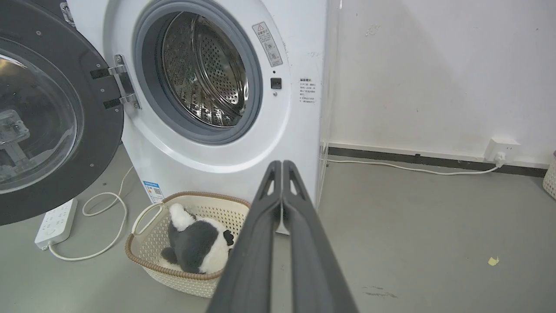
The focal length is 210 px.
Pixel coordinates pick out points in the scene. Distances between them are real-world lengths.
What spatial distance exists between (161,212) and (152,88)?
35.0 cm

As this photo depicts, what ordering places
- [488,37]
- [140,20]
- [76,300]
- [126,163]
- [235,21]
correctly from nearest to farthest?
1. [235,21]
2. [140,20]
3. [76,300]
4. [488,37]
5. [126,163]

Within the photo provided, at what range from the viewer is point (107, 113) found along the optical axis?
20.58 inches

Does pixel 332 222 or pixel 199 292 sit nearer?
pixel 199 292

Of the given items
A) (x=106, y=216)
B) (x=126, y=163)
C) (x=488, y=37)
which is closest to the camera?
(x=488, y=37)

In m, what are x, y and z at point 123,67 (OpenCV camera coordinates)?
(-0.386, -0.219, 0.526)

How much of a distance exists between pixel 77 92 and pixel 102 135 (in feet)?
0.364

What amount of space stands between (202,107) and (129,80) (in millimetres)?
251

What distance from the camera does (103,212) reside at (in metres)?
0.813

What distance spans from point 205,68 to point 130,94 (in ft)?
0.940

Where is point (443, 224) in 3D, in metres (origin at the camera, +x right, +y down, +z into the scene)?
(0.548, 0.231, 0.682)

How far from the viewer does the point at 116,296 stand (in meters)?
0.542

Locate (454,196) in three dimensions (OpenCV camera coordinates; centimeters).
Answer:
(66.7, 16.0, 78.0)

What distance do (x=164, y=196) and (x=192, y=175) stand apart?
19.6cm

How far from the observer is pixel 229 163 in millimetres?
585

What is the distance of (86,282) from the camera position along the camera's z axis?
57.7 centimetres

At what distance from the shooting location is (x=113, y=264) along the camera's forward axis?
2.030ft

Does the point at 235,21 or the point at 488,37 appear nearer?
the point at 235,21

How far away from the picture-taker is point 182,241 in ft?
1.812

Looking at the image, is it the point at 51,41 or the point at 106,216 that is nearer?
the point at 51,41

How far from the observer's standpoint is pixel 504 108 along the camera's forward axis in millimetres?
755

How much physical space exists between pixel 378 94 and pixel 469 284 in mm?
681

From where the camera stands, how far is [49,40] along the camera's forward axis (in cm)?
40.0
